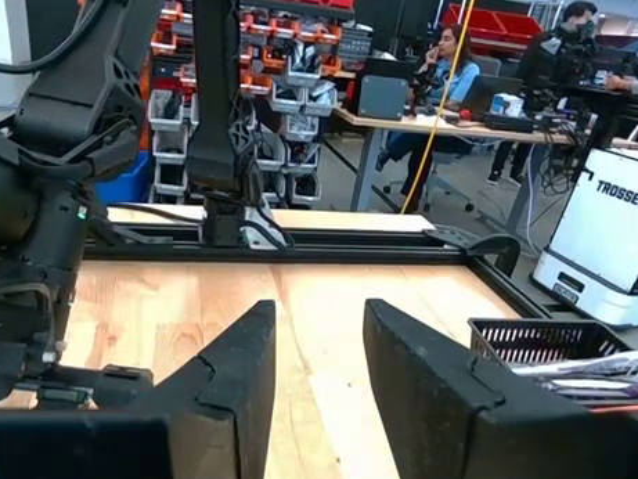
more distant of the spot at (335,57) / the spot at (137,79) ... the spot at (335,57)
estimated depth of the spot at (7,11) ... 3.43 m
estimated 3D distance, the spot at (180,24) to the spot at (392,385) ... 2.19 m
